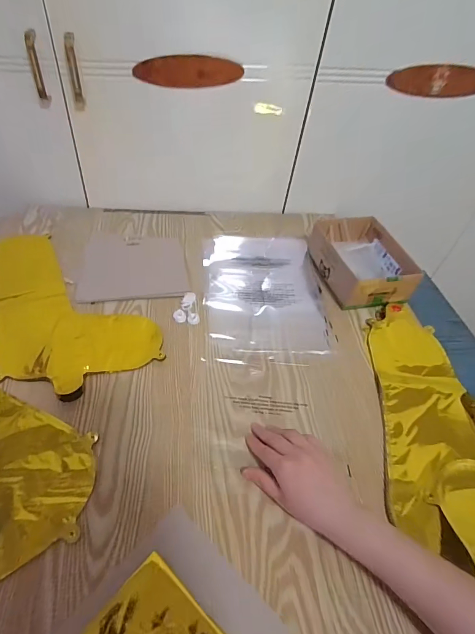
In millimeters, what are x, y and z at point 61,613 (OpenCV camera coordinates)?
(-169, 284, 311)

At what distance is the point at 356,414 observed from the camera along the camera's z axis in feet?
1.672

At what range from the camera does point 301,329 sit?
1.995 feet

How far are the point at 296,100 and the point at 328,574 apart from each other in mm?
763

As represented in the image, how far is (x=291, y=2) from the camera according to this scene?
59.9 centimetres

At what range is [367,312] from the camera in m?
0.654

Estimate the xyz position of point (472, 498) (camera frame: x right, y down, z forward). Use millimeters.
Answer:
(265, 210, 439)

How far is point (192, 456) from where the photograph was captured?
43.4 cm

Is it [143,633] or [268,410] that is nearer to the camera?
[143,633]

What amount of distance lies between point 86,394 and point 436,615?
0.436m

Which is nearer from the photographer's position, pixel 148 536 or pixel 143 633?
pixel 143 633

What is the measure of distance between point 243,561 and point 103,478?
0.180m

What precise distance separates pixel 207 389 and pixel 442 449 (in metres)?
0.306

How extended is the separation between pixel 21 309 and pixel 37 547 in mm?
363

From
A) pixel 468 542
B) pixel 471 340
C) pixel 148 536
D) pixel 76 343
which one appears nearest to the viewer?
pixel 148 536

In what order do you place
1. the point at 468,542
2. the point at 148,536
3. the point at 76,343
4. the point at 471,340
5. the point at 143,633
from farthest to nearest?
the point at 471,340
the point at 76,343
the point at 468,542
the point at 148,536
the point at 143,633

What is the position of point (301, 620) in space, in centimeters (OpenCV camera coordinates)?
(5.8, 29.2, 34.4)

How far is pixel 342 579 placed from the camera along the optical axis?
0.374 metres

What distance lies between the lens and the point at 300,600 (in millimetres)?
353

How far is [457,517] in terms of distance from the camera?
424 millimetres

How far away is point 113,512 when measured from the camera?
377mm

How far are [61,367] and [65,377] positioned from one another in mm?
20

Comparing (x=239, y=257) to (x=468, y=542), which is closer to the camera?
(x=468, y=542)
